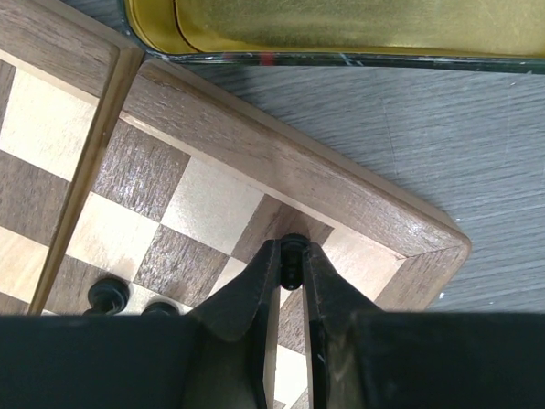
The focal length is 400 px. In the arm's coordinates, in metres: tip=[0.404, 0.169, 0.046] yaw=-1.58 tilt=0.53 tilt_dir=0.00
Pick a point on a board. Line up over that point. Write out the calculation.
Board: at (18, 64)
Spot straight below the gripper: (290, 241)
Error right in the image ≈ -0.089 m
Error up in the image ≈ 0.066 m
Image right, in the arm's axes = (cos(yaw), sin(yaw)) = (cos(-1.58), sin(-1.58)) = (-0.009, -1.000)
Image up, in the arm's axes = (-sin(yaw), cos(yaw)) = (1.000, -0.009)
Move = error right * image right + error up * image up = -0.089 * (-0.009, -1.000) + 0.066 * (1.000, -0.009) = (0.067, 0.088) m
Target = tip + move = (0.404, 0.169) + (0.067, 0.088) = (0.471, 0.257) m
Length of the move = sqrt(0.067^2 + 0.088^2) = 0.111 m
Lined up to begin with (within 0.02 m)? 0.111 >= 0.02, so no
